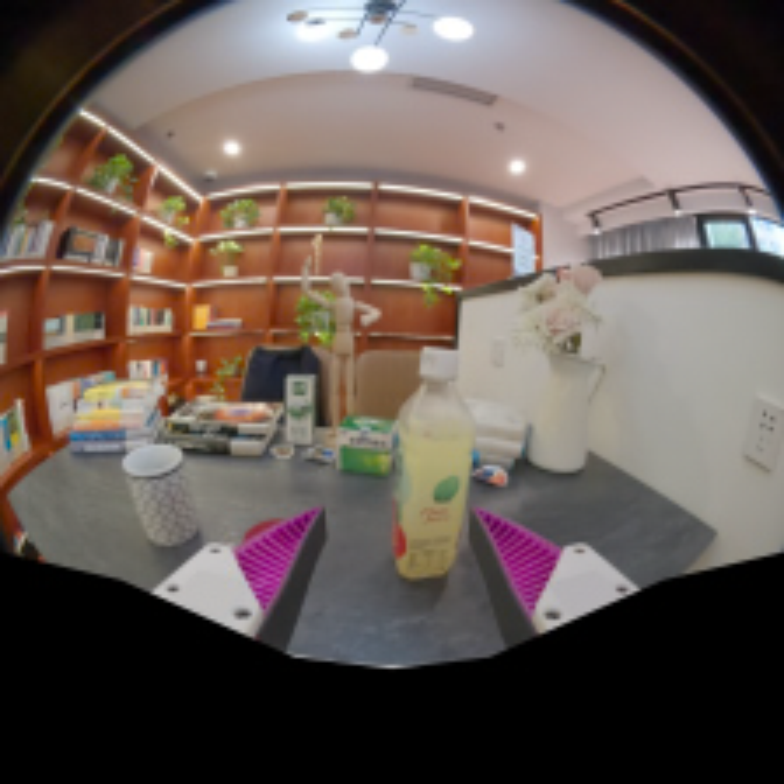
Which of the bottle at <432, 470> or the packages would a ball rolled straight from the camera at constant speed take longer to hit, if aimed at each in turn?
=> the packages
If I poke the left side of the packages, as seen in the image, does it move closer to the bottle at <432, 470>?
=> yes
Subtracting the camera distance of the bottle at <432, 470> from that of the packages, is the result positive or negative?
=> positive
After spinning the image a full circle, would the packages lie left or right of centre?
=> left
